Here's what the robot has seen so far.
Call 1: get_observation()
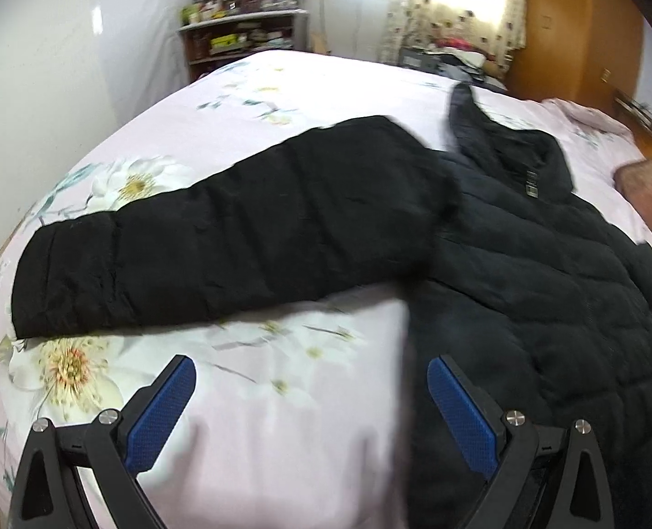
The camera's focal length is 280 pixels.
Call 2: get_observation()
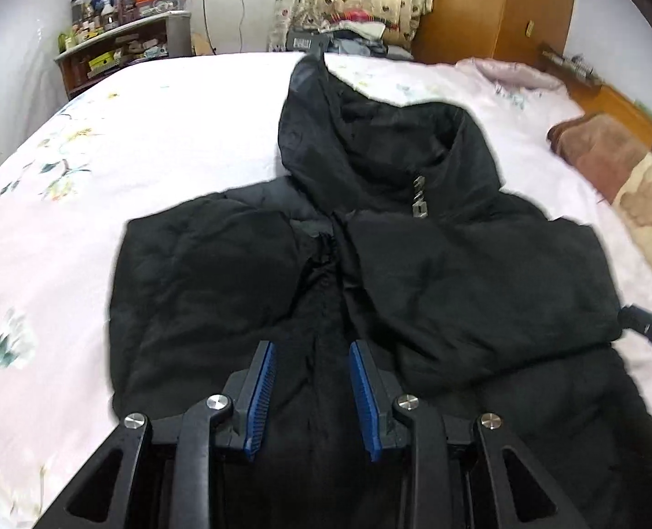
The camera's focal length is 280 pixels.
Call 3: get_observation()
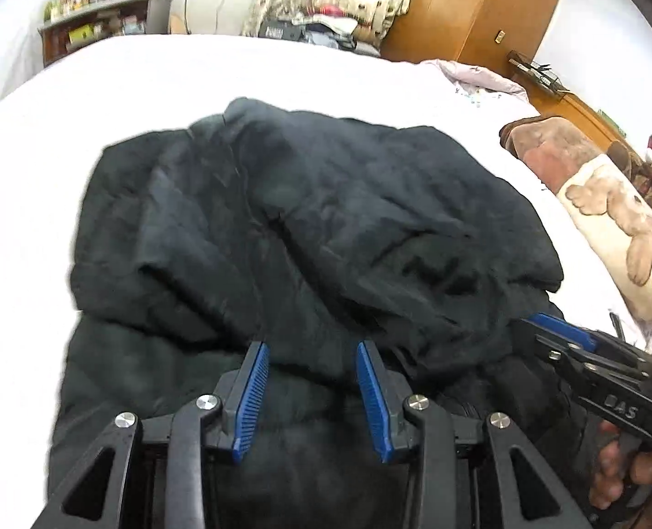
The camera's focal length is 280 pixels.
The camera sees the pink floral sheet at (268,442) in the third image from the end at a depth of 13.8 centimetres.
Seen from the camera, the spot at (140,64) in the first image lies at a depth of 88.9 centimetres.
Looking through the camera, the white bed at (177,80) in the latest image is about 36.2 centimetres away.
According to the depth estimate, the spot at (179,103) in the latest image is 31.6 centimetres from the camera.
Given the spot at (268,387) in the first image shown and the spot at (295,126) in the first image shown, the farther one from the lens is the spot at (295,126) in the first image shown.
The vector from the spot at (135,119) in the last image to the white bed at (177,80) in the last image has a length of 16.1 centimetres.
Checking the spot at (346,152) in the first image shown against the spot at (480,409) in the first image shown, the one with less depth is the spot at (480,409) in the first image shown.
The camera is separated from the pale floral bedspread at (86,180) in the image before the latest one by 24.1 centimetres.
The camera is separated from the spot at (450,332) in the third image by 14.1 centimetres.
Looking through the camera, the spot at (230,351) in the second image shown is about 12.4 centimetres away.
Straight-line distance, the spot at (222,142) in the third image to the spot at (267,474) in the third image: 20.6 centimetres.
